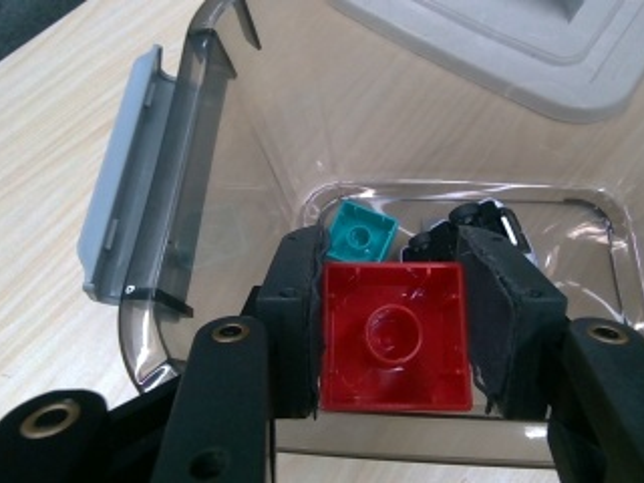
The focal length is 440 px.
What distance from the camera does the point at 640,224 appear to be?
243 mm

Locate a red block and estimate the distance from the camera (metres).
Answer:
(391, 349), 0.094 metres

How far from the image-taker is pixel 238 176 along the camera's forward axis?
17.9cm

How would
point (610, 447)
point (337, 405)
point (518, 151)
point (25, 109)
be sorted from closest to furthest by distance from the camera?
point (610, 447) < point (337, 405) < point (518, 151) < point (25, 109)

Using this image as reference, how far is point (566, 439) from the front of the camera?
6.8cm

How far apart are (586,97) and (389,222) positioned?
0.163m

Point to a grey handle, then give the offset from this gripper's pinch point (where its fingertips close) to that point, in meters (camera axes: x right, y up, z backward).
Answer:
[121, 190], offset (-0.078, 0.023, -0.024)

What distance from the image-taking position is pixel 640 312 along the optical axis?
22.4 centimetres

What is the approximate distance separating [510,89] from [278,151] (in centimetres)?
16.8

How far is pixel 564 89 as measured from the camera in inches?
10.85

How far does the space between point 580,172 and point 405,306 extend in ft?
0.725

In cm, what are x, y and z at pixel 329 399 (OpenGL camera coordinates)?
(0.2, -3.3, -9.0)

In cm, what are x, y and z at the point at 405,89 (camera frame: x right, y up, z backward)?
(5.8, 10.5, -29.7)

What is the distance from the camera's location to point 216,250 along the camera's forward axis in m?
0.157

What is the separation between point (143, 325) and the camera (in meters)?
0.116

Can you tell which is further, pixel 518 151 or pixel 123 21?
pixel 123 21

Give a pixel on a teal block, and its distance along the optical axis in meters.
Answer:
(361, 234), 0.234 meters

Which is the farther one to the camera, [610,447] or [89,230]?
[89,230]

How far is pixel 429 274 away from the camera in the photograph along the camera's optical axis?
101mm

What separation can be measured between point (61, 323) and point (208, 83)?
17.9 centimetres
